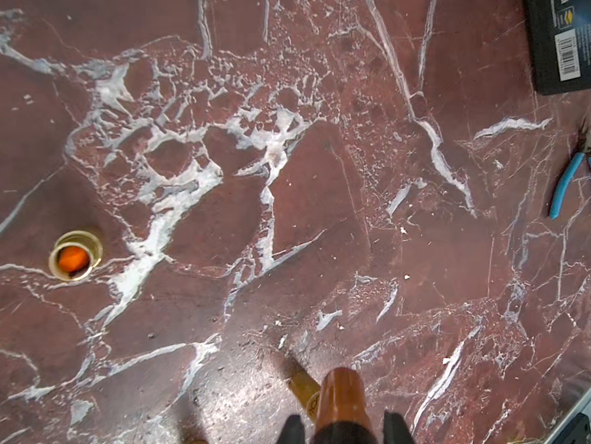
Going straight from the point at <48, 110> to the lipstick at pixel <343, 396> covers 8 inches.
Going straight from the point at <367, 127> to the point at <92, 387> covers 10 inches.
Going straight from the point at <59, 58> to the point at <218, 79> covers 3 inches.
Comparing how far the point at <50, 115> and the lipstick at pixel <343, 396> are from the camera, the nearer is the lipstick at pixel <343, 396>.
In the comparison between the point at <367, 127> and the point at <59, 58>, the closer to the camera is the point at <59, 58>.
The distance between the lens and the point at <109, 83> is 9 inches.
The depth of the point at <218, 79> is 10 inches.
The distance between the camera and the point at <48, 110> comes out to 9 inches.
